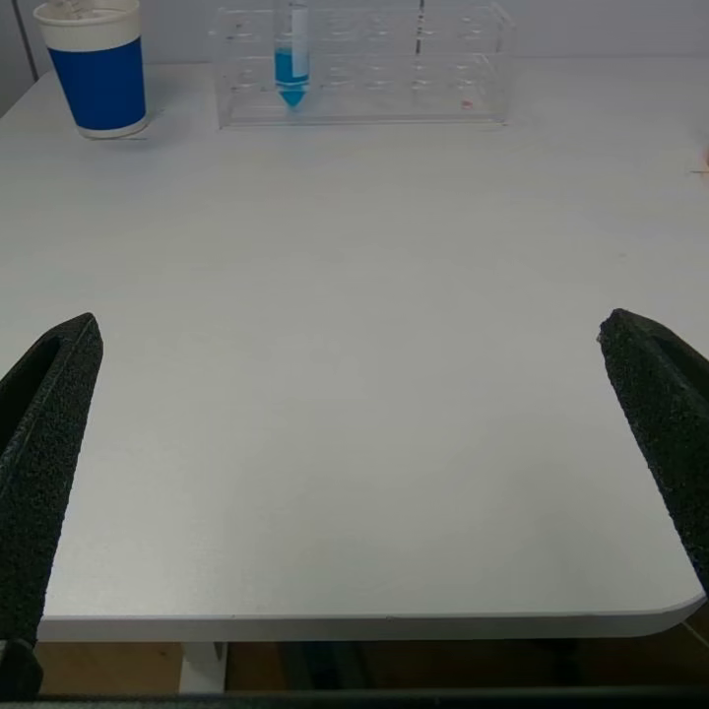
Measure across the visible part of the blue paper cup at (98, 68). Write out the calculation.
Actual size ≈ 6.5 cm
Opposite edges: (57, 71), (142, 65)
Size in the image = √((142 - 57)² + (71 - 65)²) = 85 px
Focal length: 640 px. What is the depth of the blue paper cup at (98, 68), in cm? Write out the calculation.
Depth = focal length × actual size / size in the image = 640 × 6.5 / 85 = 48.9 cm
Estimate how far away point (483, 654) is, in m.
0.23
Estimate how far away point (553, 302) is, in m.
0.34
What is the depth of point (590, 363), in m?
0.31
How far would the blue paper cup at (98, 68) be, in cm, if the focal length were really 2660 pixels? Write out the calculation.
Depth = focal length × actual size / size in the image = 2660 × 6.5 / 85 = 203.4 cm
